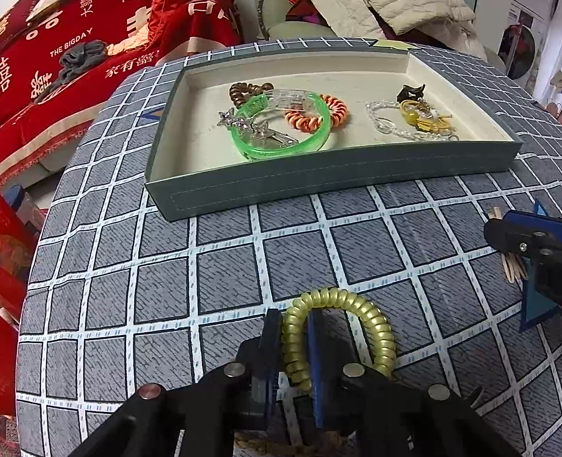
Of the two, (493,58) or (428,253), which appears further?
(493,58)

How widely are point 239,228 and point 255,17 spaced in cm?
163.5

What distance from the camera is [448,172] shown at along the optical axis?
0.580 feet

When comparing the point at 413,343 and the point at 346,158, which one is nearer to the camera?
the point at 413,343

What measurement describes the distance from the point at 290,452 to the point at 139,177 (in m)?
0.214

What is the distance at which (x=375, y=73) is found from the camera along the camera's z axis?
11.70 inches

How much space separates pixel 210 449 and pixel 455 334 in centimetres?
12.7

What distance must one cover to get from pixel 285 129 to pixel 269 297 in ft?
0.463

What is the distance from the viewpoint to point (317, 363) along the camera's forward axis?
0.251 feet

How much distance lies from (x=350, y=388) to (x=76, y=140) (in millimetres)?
1258

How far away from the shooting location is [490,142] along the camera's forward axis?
0.154 metres

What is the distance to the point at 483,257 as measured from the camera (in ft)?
0.450

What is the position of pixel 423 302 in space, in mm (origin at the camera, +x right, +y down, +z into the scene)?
(74, 38, 125)

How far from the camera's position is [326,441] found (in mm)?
89

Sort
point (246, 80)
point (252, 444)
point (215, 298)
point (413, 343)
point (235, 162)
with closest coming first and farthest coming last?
point (252, 444) < point (413, 343) < point (215, 298) < point (235, 162) < point (246, 80)

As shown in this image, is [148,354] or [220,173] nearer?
[148,354]

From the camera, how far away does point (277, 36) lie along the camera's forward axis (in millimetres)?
670

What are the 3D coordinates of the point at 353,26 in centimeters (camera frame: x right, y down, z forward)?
(18.2, -54.4, 56.9)

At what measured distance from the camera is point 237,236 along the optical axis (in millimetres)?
158

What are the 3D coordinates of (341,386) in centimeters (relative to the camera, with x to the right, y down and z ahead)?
(1.7, 4.5, 6.7)

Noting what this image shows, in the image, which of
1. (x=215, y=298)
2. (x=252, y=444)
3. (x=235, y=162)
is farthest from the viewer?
(x=235, y=162)

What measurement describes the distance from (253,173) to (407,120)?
158 millimetres

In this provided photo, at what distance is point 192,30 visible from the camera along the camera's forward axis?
0.680m
